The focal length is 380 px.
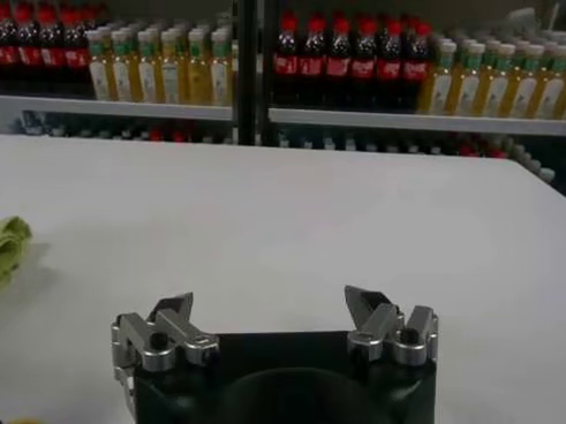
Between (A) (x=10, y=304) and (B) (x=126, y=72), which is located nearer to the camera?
(A) (x=10, y=304)

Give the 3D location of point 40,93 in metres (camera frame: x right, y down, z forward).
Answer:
(-0.736, -0.359, 1.120)

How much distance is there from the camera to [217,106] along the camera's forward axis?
1116mm

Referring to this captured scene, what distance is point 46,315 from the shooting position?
0.307 m

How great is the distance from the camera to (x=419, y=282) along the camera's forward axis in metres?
0.373

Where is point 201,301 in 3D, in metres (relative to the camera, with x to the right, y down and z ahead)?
(-0.072, 0.079, 0.332)

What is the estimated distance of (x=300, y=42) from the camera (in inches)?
41.39

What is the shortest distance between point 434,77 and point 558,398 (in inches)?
37.89

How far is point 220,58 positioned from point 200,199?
0.722 m

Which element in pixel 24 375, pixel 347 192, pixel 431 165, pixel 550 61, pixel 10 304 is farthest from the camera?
pixel 550 61

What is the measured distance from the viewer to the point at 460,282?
377 millimetres

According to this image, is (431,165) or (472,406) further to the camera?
(431,165)

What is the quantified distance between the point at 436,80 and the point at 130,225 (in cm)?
94.9

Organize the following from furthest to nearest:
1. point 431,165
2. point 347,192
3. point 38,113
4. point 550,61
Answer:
point 38,113 → point 550,61 → point 431,165 → point 347,192

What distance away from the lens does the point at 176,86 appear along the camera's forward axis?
1100 mm

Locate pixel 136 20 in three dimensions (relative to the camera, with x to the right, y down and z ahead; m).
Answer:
(-0.496, -0.648, 1.268)

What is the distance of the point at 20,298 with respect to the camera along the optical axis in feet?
1.050

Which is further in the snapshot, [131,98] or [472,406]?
[131,98]

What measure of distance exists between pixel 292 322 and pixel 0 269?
277 millimetres

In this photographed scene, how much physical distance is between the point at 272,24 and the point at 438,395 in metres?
0.987

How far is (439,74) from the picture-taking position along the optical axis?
1.063 m

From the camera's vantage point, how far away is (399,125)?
1.109m

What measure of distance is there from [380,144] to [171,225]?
1.021 meters
